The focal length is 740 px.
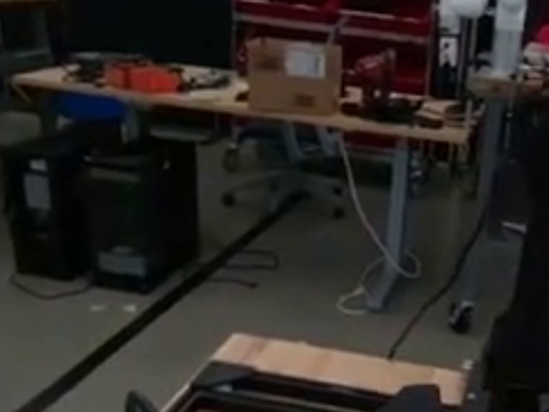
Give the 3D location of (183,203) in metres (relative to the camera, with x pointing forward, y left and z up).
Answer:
(3.472, 0.383, 0.003)

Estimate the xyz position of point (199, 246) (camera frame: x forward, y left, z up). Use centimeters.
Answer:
(369.8, 34.1, -20.1)

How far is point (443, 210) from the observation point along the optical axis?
14.258 feet

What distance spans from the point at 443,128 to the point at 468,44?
0.33 m

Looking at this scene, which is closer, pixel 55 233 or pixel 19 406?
pixel 19 406

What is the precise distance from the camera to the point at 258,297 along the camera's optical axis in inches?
127.59

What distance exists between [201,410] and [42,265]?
2.69m

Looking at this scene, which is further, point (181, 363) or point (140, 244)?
point (140, 244)

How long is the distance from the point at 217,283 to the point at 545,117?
9.472 feet

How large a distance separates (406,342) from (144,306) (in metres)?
1.08

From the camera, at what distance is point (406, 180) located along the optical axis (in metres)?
3.19

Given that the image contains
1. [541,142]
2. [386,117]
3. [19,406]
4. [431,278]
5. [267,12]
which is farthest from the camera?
[267,12]

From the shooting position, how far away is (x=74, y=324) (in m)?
3.02

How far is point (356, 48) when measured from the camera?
450.8cm

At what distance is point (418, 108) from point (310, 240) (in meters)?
1.09

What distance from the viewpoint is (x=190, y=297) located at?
3.24 m

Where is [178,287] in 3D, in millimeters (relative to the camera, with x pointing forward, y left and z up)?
(3340, 397, -358)

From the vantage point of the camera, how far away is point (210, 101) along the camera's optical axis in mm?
3121

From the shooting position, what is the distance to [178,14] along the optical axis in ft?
16.12

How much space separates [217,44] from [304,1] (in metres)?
0.60

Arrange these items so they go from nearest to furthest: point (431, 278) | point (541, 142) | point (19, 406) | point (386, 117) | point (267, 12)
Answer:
1. point (541, 142)
2. point (19, 406)
3. point (386, 117)
4. point (431, 278)
5. point (267, 12)

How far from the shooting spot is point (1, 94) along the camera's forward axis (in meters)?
4.35

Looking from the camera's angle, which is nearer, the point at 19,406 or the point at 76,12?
the point at 19,406
